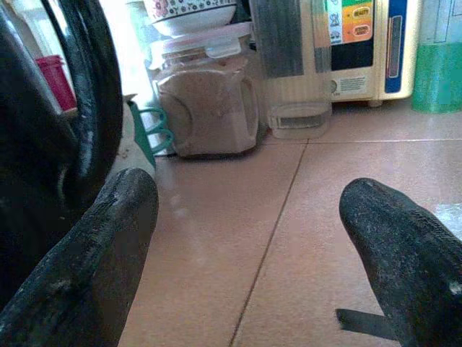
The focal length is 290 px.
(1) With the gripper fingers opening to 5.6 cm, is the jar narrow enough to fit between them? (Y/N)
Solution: N.
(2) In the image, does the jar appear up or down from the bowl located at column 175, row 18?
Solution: Down.
